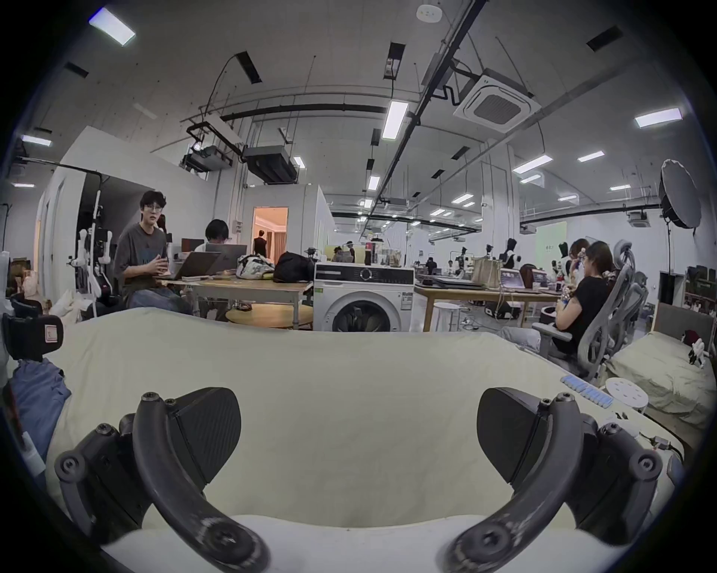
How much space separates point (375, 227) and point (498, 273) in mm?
7254

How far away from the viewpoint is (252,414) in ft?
1.074

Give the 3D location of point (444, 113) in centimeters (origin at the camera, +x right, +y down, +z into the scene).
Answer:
(226.1, -457.3, 407.6)

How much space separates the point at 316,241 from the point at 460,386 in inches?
248.75

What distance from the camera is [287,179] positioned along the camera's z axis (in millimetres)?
5417

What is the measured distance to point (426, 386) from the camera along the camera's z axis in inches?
19.07

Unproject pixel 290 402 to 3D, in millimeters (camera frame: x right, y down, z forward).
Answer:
(-143, 243, 389)

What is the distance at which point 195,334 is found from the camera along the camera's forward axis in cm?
65.4

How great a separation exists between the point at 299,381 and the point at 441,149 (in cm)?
823.6

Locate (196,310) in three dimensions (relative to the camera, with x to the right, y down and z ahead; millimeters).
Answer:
(-1137, 165, 1208)

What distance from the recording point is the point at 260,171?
4.593 meters

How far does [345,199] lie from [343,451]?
879.8 centimetres

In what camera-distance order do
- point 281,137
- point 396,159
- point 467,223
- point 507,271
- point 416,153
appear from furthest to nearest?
point 467,223, point 416,153, point 281,137, point 396,159, point 507,271

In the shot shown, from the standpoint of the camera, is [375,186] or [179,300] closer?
[179,300]

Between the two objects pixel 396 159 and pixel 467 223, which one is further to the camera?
pixel 467 223

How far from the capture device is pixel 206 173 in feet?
14.997

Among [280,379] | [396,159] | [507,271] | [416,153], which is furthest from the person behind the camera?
[416,153]

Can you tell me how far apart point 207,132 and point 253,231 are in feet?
10.632

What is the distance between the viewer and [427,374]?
55.1cm

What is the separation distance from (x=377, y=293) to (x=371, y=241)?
0.404m

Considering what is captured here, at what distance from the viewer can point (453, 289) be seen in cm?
121.8

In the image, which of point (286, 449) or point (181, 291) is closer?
point (286, 449)

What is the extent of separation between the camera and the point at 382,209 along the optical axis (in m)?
8.194
